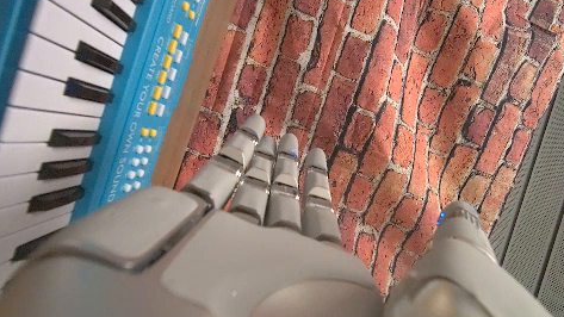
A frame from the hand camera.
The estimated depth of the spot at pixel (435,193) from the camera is 27.5 inches.
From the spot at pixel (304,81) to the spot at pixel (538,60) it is 23.9 inches.
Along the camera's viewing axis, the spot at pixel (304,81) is 25.0 inches out.
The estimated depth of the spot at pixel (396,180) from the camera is 25.7 inches.
